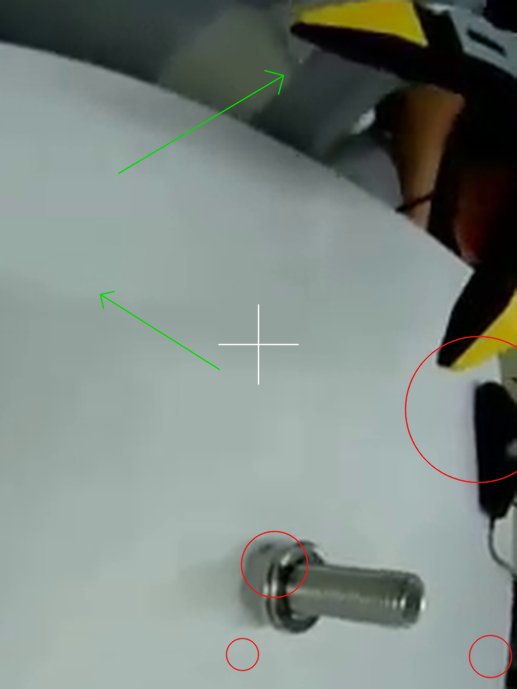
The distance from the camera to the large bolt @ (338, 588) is 173 millimeters.
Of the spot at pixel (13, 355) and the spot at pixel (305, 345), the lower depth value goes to the spot at pixel (13, 355).
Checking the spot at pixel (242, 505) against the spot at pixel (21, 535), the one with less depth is the spot at pixel (21, 535).
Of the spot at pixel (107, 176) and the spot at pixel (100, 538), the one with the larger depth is the spot at pixel (107, 176).
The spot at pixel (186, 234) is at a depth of 216 millimeters.
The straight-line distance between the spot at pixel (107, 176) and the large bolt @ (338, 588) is 171 millimeters.
